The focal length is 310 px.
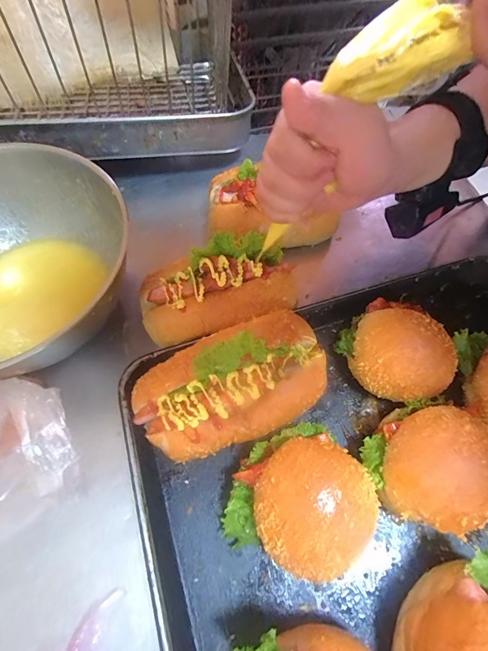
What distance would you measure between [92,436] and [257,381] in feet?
0.498

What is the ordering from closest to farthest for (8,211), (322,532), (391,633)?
1. (322,532)
2. (391,633)
3. (8,211)

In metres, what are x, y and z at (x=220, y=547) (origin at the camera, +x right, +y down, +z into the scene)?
(-0.018, 0.169, 0.240)

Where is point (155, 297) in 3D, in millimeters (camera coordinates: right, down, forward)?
(-77, -24, 275)

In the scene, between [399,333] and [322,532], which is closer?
[322,532]

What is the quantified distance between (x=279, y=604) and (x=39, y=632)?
0.550 ft

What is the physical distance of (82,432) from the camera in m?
0.268

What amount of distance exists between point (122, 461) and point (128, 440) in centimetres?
3.6

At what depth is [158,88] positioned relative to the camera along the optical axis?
44.5cm

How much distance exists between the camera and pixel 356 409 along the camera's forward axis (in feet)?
0.954

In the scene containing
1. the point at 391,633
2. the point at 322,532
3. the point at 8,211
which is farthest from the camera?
the point at 8,211

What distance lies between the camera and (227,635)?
22.0cm

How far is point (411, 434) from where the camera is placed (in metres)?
0.233

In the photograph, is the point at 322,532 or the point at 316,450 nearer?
the point at 322,532

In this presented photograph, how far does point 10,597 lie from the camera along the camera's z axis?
0.224 metres

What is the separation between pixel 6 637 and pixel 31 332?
0.232 m

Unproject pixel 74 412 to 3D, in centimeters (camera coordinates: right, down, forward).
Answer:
(-14.9, 7.6, 27.6)

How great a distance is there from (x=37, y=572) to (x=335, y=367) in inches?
11.26

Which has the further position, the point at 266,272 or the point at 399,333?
the point at 266,272

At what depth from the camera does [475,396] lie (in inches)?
10.69

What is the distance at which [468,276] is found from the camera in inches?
13.53

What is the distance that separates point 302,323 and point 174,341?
113 millimetres

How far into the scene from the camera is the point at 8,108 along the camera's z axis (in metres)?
0.413
